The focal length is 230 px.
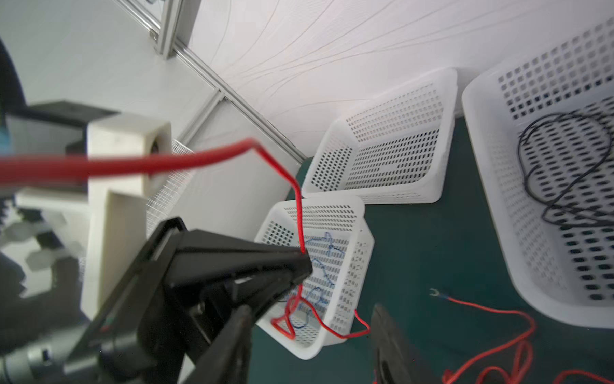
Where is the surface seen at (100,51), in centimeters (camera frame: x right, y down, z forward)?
(-54.8, -35.0, 61.6)

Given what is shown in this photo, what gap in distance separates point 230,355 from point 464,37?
51.9 centimetres

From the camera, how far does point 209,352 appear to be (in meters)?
0.068

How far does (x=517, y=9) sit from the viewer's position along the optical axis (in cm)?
32.5

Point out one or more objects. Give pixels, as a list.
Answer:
- blue cable (331, 246)

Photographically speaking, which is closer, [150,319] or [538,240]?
[150,319]

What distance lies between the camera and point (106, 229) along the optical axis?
10.5 cm

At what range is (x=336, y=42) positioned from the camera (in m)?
0.489

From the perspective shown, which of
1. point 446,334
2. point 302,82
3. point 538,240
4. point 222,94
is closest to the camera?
point 538,240

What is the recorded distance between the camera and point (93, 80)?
0.605 meters

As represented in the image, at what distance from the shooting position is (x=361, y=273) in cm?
43.6

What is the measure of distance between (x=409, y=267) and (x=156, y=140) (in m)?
0.411

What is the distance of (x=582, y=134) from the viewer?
309 mm

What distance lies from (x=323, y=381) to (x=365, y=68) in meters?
0.591

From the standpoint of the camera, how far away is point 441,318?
1.083ft

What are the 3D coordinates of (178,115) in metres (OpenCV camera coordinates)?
(-0.398, -0.222, 0.717)

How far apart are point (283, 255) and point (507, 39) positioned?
482mm

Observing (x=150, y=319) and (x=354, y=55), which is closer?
(x=150, y=319)
